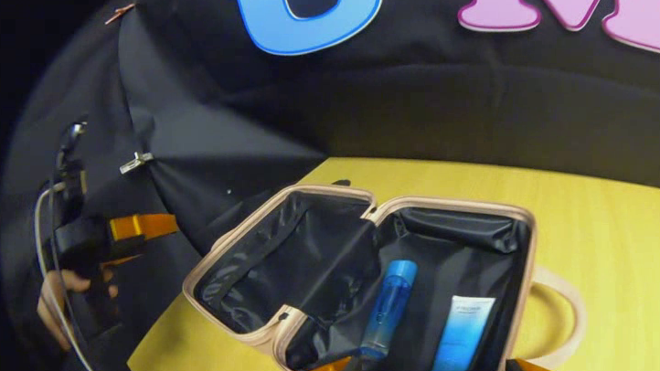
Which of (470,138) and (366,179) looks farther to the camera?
(366,179)

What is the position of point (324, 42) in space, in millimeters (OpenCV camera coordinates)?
(-33, -295, 481)

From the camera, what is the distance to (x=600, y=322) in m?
0.185

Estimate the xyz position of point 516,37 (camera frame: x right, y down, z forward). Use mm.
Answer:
(237, -269, 320)

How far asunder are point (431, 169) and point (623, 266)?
436 millimetres

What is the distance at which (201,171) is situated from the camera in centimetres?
80.5

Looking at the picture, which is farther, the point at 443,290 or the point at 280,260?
the point at 280,260

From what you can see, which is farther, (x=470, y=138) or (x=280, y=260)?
(x=470, y=138)

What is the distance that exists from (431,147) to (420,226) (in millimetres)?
244

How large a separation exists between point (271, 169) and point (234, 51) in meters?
0.388

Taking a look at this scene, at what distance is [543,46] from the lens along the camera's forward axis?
0.304 m

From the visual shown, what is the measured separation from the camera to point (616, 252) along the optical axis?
25.1 centimetres

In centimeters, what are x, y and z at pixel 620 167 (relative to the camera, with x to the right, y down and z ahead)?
(51.2, -7.3, 34.3)

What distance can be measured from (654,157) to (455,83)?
0.399 metres

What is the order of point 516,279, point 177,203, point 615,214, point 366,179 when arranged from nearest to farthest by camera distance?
point 516,279, point 615,214, point 366,179, point 177,203

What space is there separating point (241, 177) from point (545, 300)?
79.6 centimetres

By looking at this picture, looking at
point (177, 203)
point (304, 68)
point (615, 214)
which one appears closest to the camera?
point (615, 214)

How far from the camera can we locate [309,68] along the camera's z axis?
0.551 m

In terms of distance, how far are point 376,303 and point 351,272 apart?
5.6cm

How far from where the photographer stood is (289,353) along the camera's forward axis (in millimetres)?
269

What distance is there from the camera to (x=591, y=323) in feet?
0.622

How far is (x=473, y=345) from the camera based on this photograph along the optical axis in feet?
0.718

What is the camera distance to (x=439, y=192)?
0.521 metres
